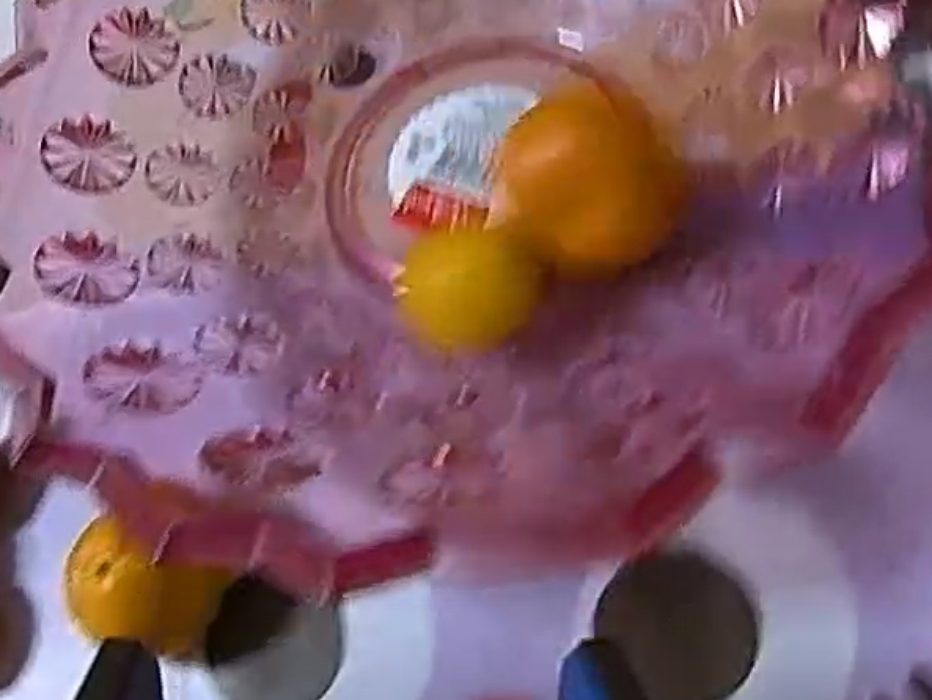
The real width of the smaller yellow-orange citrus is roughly 0.034 m.
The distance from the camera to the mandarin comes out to 0.209 m.
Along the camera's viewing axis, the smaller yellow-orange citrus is 0.222 m out.
